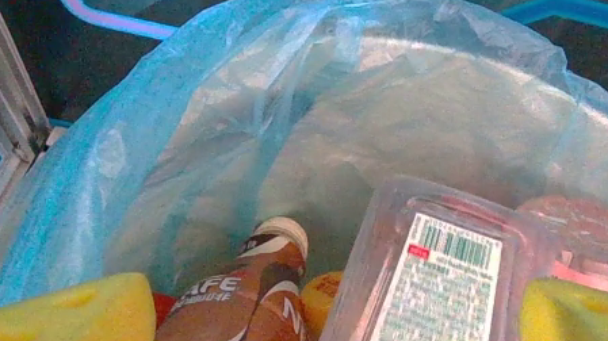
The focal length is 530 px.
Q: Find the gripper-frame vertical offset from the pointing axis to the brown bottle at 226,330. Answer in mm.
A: 86 mm down
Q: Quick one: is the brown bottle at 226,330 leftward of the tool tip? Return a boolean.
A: true
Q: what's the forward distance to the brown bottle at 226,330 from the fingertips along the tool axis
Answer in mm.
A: approximately 67 mm
